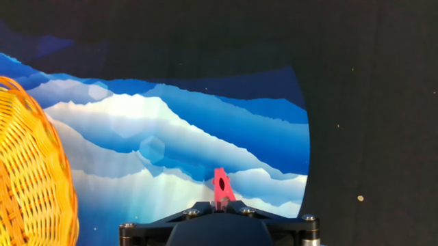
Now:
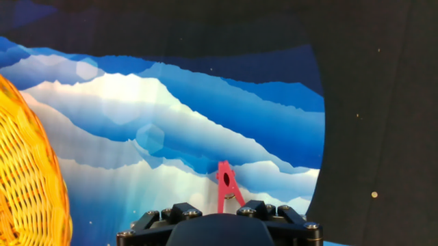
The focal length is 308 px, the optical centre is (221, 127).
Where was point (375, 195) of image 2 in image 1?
[361, 198]
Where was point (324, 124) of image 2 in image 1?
[309, 134]
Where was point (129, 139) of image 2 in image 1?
[132, 151]
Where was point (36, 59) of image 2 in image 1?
[54, 83]
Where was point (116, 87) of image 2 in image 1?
[122, 105]
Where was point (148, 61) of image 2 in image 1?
[151, 83]
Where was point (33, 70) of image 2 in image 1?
[51, 93]
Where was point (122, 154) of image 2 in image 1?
[126, 164]
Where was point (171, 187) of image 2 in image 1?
[170, 194]
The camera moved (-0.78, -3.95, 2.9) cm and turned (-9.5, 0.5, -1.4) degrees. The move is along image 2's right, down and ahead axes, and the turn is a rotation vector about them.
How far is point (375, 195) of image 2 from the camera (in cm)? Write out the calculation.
Same point in image 1: (361, 198)
Lens distortion: small
With the camera's turn undone = (361, 198) rotated by (9.5, -0.5, 1.4) degrees = (353, 149)
Parallax in y = 149 - 195 = -46 px
Pixels from centre = 149 - 127 = 22 px
Depth = (focal length * move down - pixels from centre * move ahead) / parallax = (308 * (-3.95) - 22 * 2.9) / (-46) = (-1216.6 - 63.8) / (-46) = -1280.4 / (-46) = 27.8 cm
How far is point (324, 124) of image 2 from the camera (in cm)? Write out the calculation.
Same point in image 1: (309, 134)
Lens distortion: small
With the camera's turn undone = (309, 134) rotated by (9.5, -0.5, 1.4) degrees = (307, 85)
Parallax in y = 85 - 124 = -39 px
Pixels from centre = 85 - 127 = -42 px
Depth = (focal length * move down - pixels from centre * move ahead) / parallax = (308 * (-3.95) - (-42) * 2.9) / (-39) = (-1216.6 - (-121.8)) / (-39) = -1094.8 / (-39) = 28.1 cm
